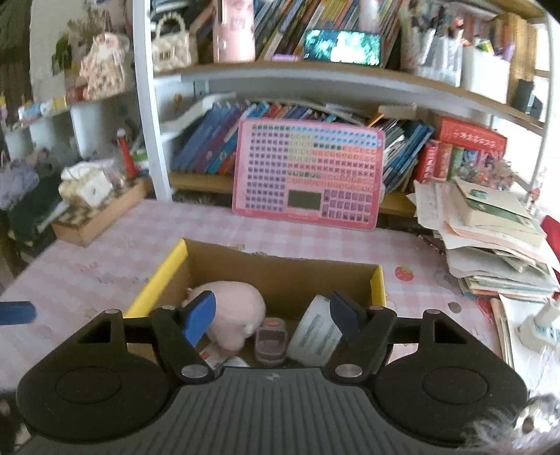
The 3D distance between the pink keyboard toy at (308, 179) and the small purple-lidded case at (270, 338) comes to 36 centimetres.
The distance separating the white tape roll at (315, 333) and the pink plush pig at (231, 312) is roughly 9 centimetres.
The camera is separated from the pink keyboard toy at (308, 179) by 54 centimetres.
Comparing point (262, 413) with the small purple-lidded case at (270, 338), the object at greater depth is the small purple-lidded case at (270, 338).
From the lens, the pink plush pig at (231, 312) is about 27 centimetres away.
